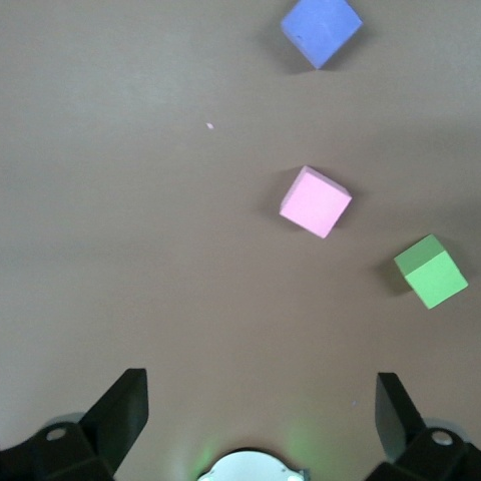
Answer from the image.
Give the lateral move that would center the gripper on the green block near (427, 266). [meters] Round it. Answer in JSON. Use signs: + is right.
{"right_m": 0.19}
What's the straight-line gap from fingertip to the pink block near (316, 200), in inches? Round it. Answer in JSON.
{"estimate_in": 13}
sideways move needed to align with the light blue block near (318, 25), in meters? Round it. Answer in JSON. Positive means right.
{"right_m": 0.04}
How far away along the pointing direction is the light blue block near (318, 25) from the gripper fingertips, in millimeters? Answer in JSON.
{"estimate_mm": 256}
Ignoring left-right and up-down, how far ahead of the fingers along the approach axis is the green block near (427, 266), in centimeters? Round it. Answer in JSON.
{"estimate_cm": 33}
